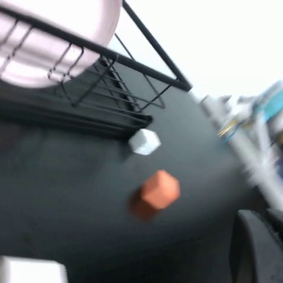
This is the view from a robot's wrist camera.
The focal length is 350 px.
Q: Which is further into the scene, the spot at (20, 92) or the spot at (167, 41)? Answer in JSON.
A: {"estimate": "spot at (167, 41)"}
Q: Which is further into the scene, the spot at (68, 243) or the spot at (162, 245)? Answer in JSON.
A: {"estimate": "spot at (162, 245)"}
Q: Which is further into the scene, the spot at (208, 26) or the spot at (2, 145)? Answer in JSON.
A: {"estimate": "spot at (208, 26)"}
Q: I need the actual distance from the spot at (208, 26) to the spot at (20, 92), not the on-screen one. Measure in m. Answer in JSON.
A: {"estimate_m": 0.752}
